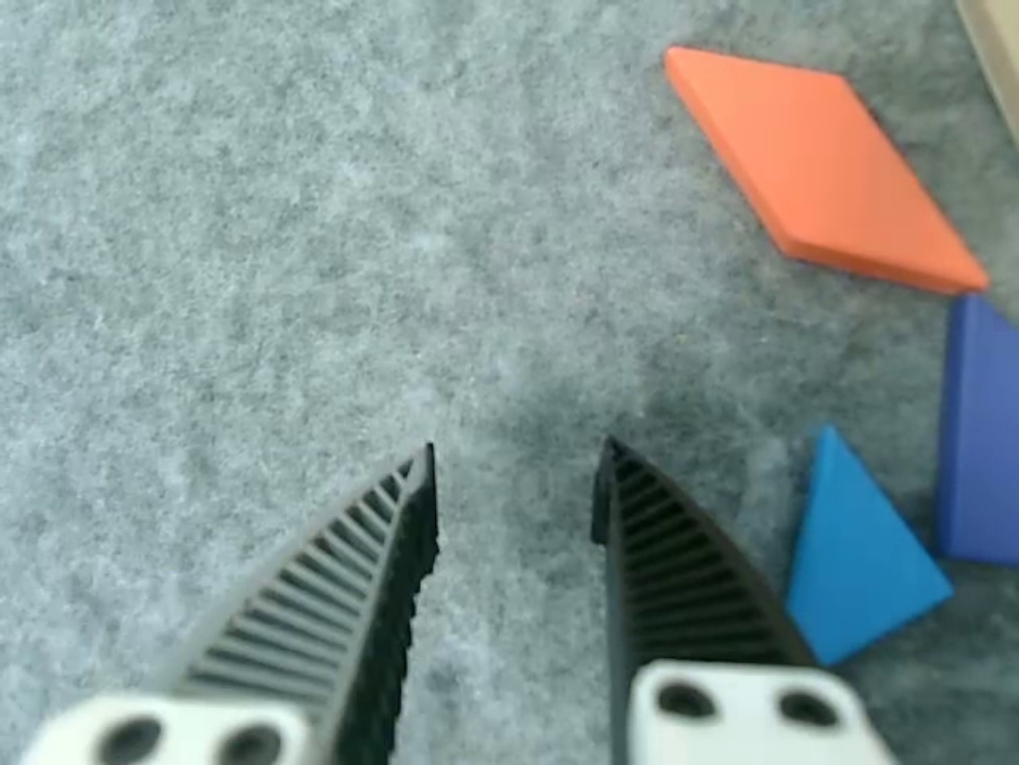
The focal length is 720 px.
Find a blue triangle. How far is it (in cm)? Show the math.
Position in the image: (865, 574)
Endpoints: (792, 582), (893, 507)
Size in pixels = sqrt((893 - 792)^2 + (582 - 507)^2) = 126 px
True size ≈ 2.2 cm
Distance from the camera = focal length * true size / size in pixels = 720 * 2.2 / 126 = 12.6 cm
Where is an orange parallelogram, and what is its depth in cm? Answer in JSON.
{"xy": [830, 187], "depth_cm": 13.5}
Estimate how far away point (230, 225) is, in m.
0.176
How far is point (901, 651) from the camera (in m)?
0.128
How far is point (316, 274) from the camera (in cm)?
16.9
